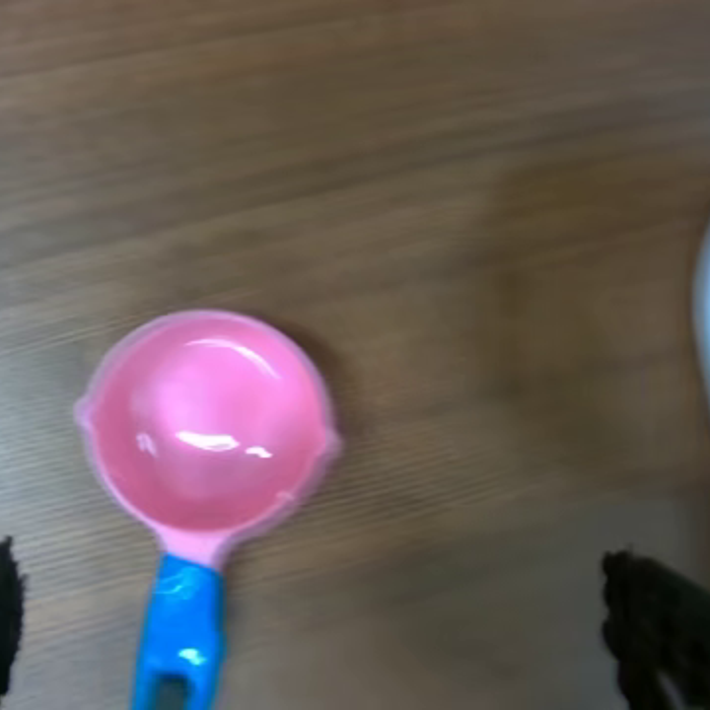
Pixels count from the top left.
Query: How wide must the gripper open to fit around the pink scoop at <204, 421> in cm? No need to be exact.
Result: 7 cm.
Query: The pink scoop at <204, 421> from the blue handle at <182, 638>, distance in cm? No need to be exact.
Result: 7 cm.
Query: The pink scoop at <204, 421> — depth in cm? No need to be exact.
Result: 22 cm.
